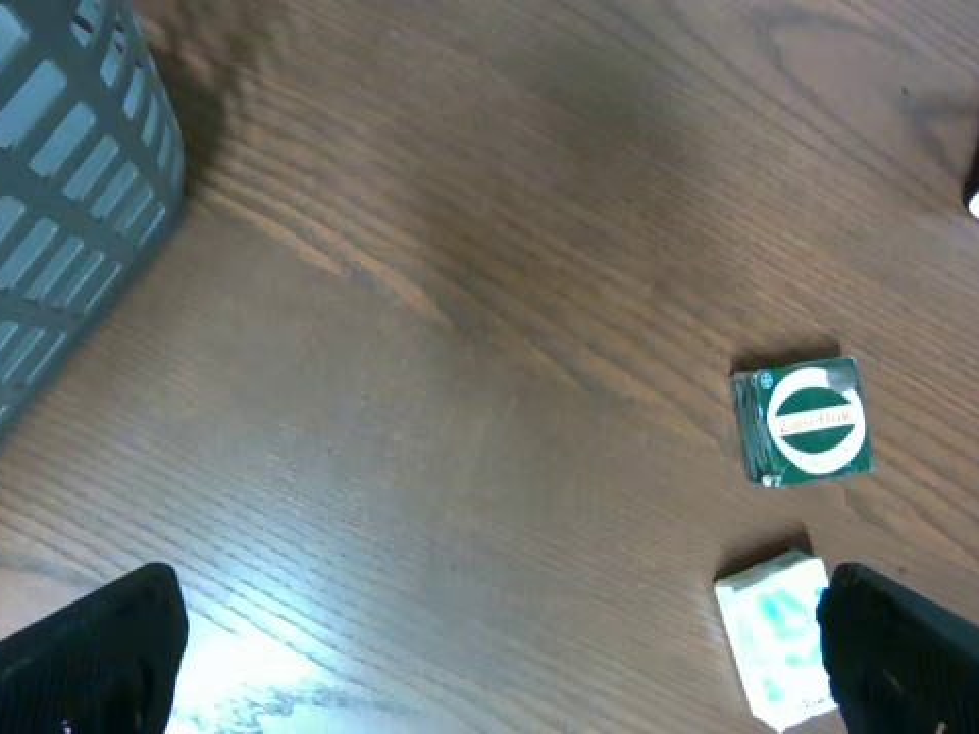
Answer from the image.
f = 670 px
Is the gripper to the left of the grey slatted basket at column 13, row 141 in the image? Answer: no
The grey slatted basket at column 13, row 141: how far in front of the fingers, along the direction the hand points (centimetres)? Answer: 11.1
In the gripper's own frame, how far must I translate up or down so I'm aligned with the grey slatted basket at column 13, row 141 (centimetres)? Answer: 5.0 up
